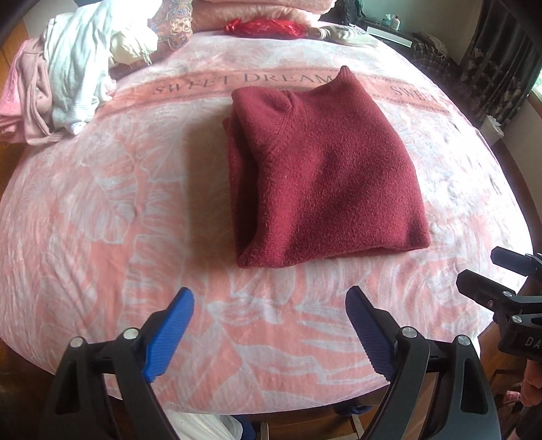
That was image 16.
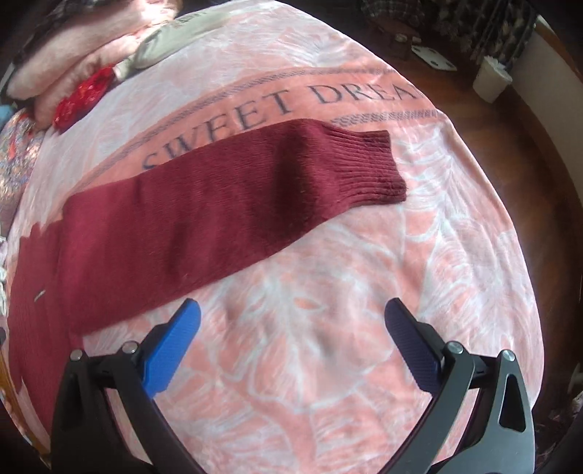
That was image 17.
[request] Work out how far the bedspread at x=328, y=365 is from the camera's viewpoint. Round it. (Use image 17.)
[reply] 14 cm.
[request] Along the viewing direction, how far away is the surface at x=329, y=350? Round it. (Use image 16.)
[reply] 19 cm.
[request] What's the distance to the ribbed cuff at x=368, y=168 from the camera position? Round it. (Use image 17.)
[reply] 18 cm.
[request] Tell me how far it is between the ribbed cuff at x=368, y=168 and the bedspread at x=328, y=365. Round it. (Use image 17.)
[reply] 16 cm.
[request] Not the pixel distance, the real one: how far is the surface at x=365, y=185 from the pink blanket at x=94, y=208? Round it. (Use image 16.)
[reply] 38 cm.
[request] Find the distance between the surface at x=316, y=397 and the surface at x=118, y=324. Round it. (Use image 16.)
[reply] 24 cm.
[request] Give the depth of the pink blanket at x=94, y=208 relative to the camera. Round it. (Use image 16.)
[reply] 25 cm.
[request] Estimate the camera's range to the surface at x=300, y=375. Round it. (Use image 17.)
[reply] 14 cm.
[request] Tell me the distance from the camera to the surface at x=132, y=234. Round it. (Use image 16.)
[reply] 24 cm.
